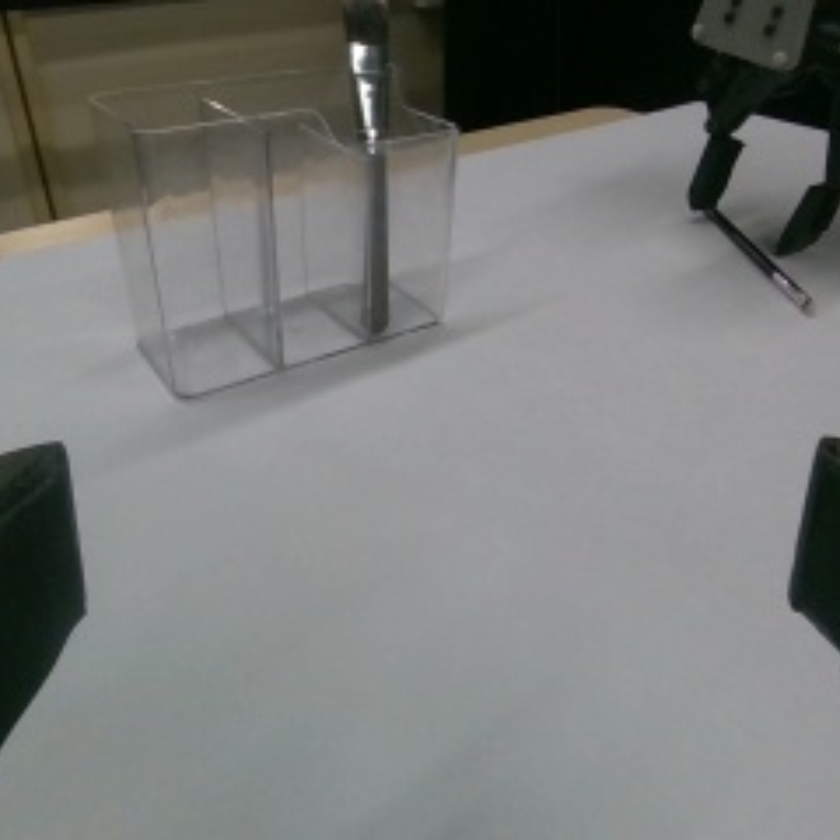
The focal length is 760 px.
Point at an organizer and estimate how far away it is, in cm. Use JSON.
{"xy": [239, 180], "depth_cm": 25.5}
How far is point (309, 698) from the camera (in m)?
0.187
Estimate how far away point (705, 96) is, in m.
0.418
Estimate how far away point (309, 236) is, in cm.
28.1
